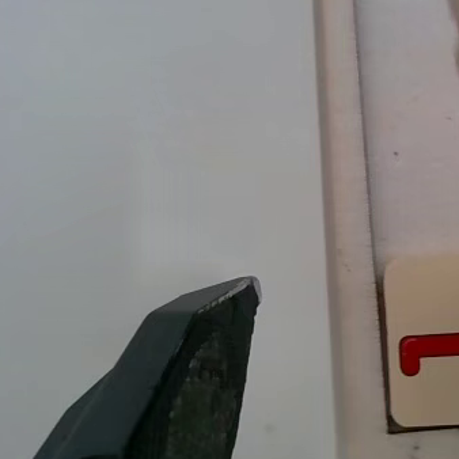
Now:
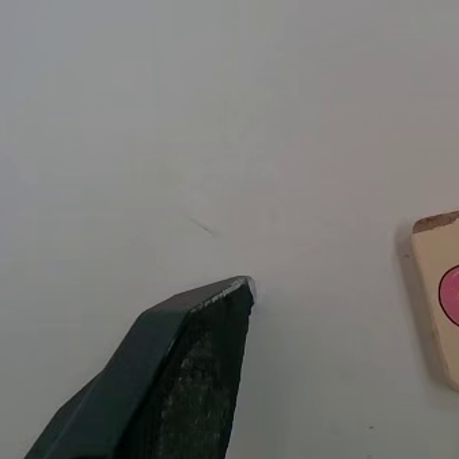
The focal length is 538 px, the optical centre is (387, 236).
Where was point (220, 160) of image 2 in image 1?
out of view
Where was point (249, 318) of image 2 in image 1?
on the gripper
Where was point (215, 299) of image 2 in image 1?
on the gripper
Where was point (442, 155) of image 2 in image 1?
out of view
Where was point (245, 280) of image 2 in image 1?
on the gripper
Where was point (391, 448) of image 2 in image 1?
out of view
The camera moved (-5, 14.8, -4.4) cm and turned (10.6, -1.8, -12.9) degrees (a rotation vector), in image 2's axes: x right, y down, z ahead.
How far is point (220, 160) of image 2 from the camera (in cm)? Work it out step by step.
Match in image 1: out of view, so can't triangulate
Depth ~ 11.7 cm
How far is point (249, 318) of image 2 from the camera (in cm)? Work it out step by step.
Match in image 1: it moves with the camera, so can't triangulate
Depth ~ 10.1 cm
